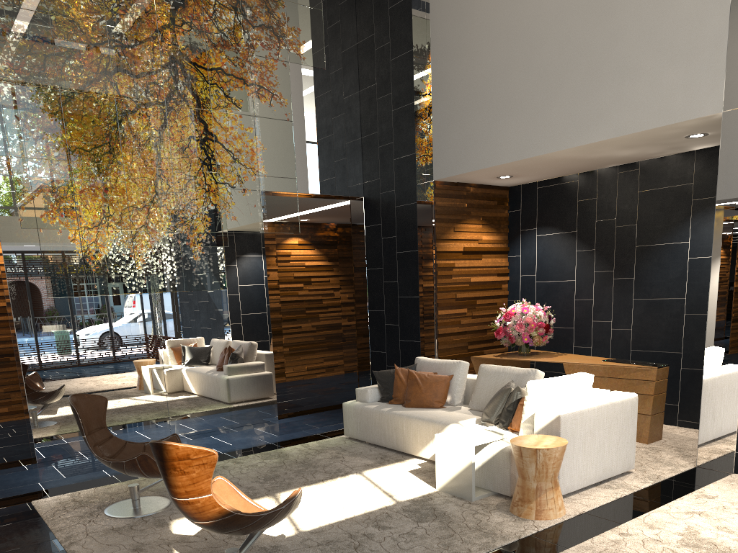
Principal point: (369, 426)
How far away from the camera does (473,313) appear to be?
791cm

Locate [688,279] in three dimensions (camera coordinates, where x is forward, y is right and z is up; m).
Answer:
(6.36, 3.27, 1.50)

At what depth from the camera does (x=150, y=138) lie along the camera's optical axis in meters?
5.72

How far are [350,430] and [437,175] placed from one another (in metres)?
3.13

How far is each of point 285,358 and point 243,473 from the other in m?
5.84

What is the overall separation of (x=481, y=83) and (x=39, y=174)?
4.37 m

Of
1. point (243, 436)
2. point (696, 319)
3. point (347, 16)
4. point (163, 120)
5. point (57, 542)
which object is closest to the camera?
point (57, 542)

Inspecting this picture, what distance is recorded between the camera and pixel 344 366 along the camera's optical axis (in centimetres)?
1208

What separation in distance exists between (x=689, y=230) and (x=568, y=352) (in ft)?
6.28

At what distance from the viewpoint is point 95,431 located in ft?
15.8

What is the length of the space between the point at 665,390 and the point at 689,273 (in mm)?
1272

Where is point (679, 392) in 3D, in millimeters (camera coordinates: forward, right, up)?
(6630, 3318, 359)

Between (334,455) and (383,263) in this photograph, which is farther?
(383,263)

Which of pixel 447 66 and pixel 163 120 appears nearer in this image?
pixel 163 120

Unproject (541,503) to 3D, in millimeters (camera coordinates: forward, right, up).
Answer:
(4259, 1183, -535)

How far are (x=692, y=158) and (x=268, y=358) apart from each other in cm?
509

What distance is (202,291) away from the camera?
282 inches

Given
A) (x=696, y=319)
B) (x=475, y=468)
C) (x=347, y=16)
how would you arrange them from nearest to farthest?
1. (x=475, y=468)
2. (x=696, y=319)
3. (x=347, y=16)

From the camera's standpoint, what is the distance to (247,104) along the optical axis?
6213 mm

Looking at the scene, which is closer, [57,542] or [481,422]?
[57,542]

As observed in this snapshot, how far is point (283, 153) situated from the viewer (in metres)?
6.53

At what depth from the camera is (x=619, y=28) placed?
523 cm

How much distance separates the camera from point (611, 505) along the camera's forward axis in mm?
4498
